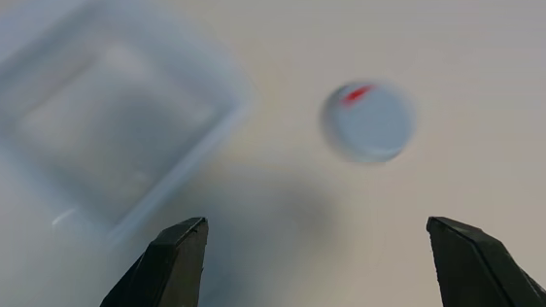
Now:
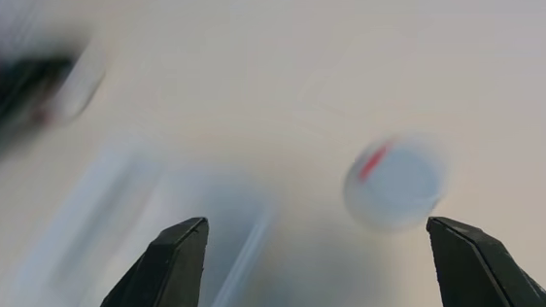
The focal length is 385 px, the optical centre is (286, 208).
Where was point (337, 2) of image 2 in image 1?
out of view
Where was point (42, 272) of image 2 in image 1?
out of view
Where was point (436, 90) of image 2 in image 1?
[428, 55]
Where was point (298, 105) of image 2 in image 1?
[297, 16]
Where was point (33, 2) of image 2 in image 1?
out of view
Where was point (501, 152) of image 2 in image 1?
[462, 131]
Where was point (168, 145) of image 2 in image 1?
[144, 2]
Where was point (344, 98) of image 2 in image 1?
[343, 28]
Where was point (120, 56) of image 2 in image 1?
out of view
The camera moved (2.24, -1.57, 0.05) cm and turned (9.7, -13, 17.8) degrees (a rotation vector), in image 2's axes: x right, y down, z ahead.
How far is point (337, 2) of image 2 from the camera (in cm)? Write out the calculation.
Same point in image 1: out of view, so can't triangulate
Estimated depth ~ 27.9 cm
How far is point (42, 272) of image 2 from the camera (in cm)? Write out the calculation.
Same point in image 1: out of view, so can't triangulate
Estimated depth ~ 23.6 cm
